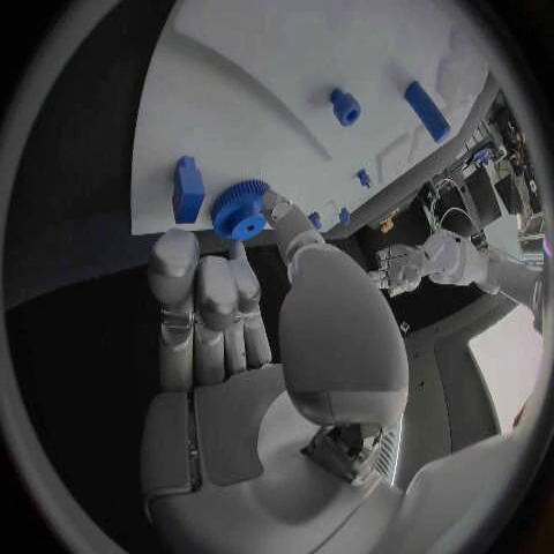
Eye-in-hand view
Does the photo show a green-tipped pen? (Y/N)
N
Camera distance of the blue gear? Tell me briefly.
The blue gear sits 12.0 centimeters from the camera.
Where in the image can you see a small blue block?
[187, 188]
